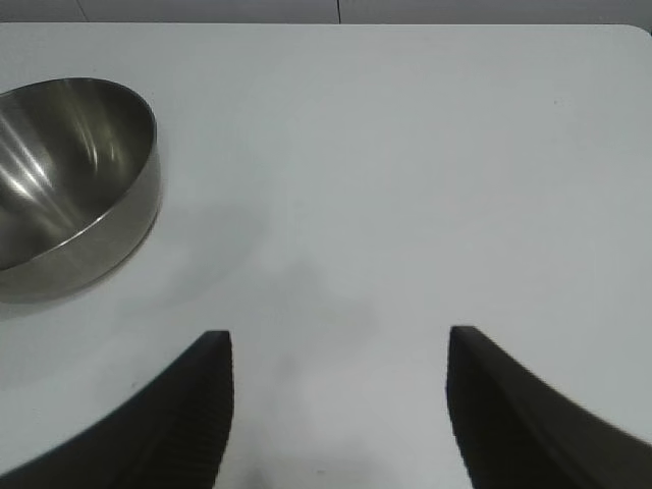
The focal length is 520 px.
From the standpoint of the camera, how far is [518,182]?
0.401 metres

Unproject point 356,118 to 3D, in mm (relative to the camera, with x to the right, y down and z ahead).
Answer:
(24, -103, 468)

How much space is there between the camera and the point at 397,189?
1.323 ft

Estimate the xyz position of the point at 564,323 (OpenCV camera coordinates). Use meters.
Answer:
(0.141, 0.054, 0.316)

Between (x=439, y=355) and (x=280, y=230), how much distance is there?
14.5cm

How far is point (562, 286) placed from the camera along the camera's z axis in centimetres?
33.5

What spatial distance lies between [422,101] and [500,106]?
6.9 centimetres

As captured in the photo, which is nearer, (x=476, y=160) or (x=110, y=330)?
(x=110, y=330)

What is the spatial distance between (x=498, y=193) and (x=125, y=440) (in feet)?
1.182

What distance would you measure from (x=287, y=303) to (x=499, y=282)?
0.138 metres

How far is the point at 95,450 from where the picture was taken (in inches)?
2.86

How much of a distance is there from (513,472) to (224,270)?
0.293m

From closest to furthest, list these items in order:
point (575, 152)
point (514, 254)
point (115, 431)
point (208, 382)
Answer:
1. point (115, 431)
2. point (208, 382)
3. point (514, 254)
4. point (575, 152)

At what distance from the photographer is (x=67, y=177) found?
42.8 cm

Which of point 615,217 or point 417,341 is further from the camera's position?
point 615,217

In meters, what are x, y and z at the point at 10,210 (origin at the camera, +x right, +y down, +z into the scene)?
(-0.245, -0.018, 0.406)

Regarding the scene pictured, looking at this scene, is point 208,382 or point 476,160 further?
point 476,160

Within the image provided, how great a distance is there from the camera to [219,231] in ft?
1.259

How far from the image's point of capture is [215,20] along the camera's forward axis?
2.122ft

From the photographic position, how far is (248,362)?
0.311 m

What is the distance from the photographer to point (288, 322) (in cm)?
32.8

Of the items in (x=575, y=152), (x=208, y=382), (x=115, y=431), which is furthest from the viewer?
(x=575, y=152)

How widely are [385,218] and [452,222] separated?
0.158ft
